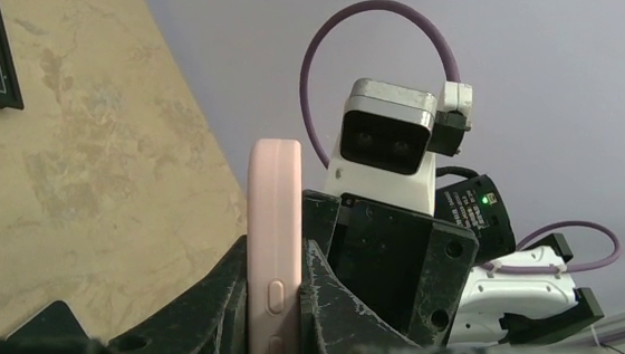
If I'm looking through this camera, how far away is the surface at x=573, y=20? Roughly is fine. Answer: It's roughly 69 cm from the lens.
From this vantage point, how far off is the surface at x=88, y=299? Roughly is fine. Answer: 46 cm or so.
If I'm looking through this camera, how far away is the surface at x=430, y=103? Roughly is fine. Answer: Approximately 23 cm.
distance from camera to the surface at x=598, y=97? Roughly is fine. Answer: About 70 cm from the camera.
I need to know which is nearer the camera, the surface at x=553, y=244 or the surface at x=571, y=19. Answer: Closer: the surface at x=553, y=244
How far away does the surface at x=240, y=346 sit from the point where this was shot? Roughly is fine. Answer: Depth: 10 cm.
